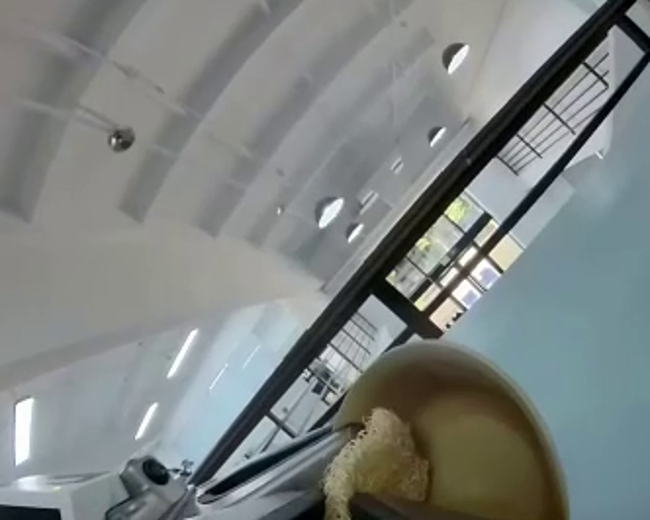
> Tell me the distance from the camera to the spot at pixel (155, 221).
3.95 meters.
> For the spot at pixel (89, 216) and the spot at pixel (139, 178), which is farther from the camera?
The spot at pixel (139, 178).
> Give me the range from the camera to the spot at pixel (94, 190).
2.86 meters.
